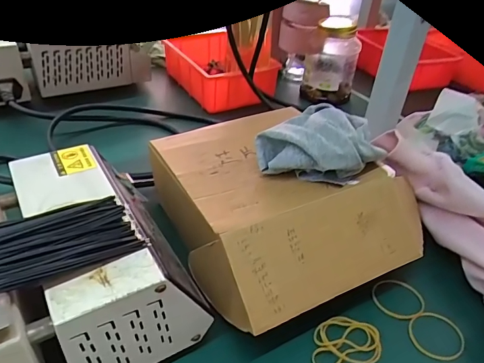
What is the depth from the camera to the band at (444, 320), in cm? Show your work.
Edge pixels: (408, 335), (463, 335)
Real size across the line of sight ≈ 4.5 cm
Size in the image = 463 − 408 = 55 px
Focal length ≈ 400 px
Depth = focal length × real size / size in the image = 400 × 4.5 / 55 = 32.7 cm
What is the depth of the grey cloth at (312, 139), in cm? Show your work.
Edge pixels: (256, 136), (386, 154)
Real size across the line of sight ≈ 12.2 cm
Size in the image = √((386 − 256)² + (154 − 136)²) = 131 px
Depth = focal length × real size / size in the image = 400 × 12.2 / 131 = 37.3 cm
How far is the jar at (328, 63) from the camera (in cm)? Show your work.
Edge pixels: (340, 15), (320, 102)
Real size across the line of sight ≈ 14.7 cm
Size in the image = √((340 − 320)² + (102 − 15)²) = 89 px
Depth = focal length × real size / size in the image = 400 × 14.7 / 89 = 66.1 cm
